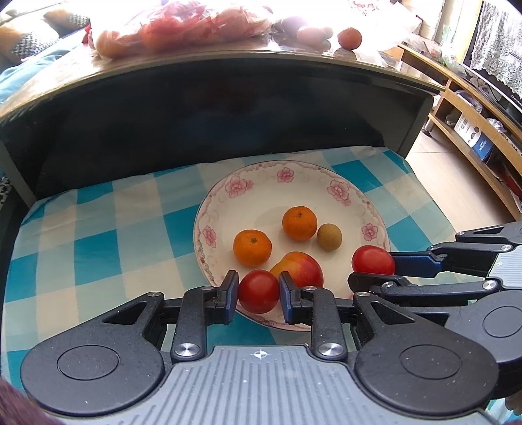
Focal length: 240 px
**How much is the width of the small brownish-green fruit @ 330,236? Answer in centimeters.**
About 2.5 cm

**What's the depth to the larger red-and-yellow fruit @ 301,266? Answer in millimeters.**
About 178 mm

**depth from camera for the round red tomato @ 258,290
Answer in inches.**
About 5.4 in

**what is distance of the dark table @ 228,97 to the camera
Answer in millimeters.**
About 234 mm

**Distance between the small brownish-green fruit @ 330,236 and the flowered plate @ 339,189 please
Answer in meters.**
About 0.064 m

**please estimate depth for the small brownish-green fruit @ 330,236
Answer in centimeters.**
About 22.3 cm

